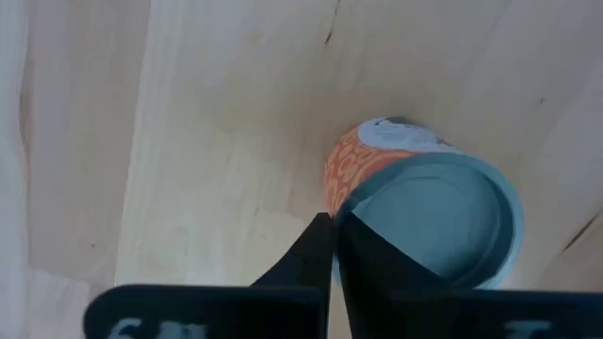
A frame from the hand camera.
Determine whether the orange-labelled can at [425, 220] is positioned at a distance of less than 5 cm from the camera.
=> no
Please compute the straight-line distance between pixel [33, 74] and the orange-labelled can at [425, 220].
=> approx. 17.8 cm
the depth at pixel [135, 195]?
=> approx. 15.6 cm
